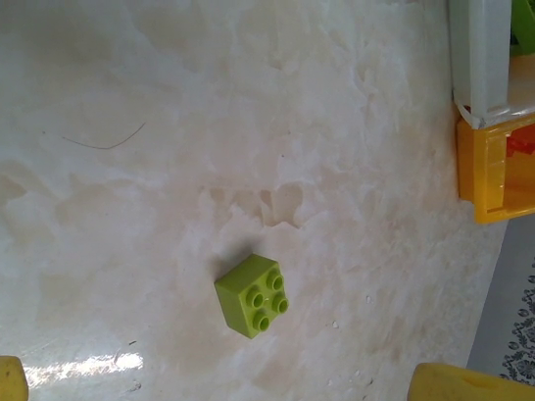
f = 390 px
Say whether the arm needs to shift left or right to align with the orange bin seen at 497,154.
right
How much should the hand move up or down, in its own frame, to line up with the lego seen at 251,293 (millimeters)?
39 mm down
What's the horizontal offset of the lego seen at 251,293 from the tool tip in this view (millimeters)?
17 mm to the right
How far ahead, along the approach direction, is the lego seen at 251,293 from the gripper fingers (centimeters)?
9.4 cm
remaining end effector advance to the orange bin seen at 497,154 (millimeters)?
292 mm
